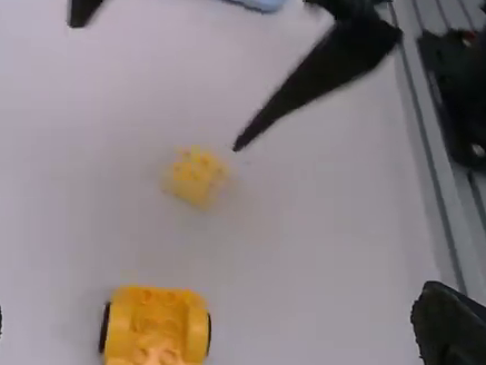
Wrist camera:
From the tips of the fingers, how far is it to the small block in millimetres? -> It measures 225 millimetres.
